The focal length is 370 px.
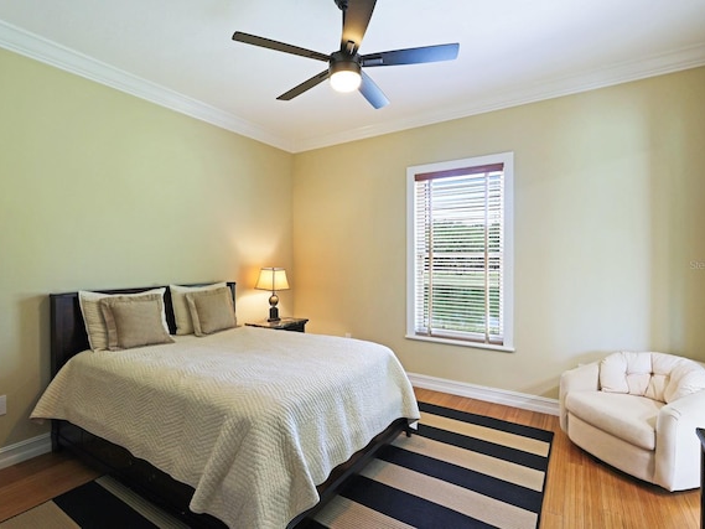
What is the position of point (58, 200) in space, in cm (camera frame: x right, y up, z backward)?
(-213, 47, -260)

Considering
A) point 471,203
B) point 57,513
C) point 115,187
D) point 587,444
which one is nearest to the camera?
point 57,513

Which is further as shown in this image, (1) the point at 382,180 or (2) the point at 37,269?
(1) the point at 382,180

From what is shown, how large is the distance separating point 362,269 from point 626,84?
2826 mm

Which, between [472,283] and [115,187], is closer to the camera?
[115,187]

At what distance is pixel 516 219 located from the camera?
3.37 meters

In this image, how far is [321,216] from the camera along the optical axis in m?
4.51

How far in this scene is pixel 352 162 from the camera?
428 centimetres

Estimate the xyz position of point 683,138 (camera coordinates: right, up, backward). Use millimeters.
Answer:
(2441, 934, -2773)

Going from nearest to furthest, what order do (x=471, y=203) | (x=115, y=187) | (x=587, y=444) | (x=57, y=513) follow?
(x=57, y=513)
(x=587, y=444)
(x=115, y=187)
(x=471, y=203)

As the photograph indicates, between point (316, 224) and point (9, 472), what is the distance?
339 cm

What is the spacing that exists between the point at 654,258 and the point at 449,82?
6.98 ft

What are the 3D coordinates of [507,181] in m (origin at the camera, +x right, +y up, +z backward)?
(1.41, 0.76, -3.38)

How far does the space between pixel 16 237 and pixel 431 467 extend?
10.3 feet

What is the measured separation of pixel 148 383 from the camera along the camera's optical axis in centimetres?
201

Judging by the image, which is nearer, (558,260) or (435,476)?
(435,476)

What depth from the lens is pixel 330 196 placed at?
4.44 metres

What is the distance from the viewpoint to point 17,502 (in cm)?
202

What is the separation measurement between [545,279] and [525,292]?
0.20m

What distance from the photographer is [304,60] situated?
274cm

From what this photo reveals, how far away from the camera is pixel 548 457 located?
2518 mm

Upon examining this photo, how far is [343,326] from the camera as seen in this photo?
437 centimetres

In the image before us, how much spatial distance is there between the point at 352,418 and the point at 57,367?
6.89 feet
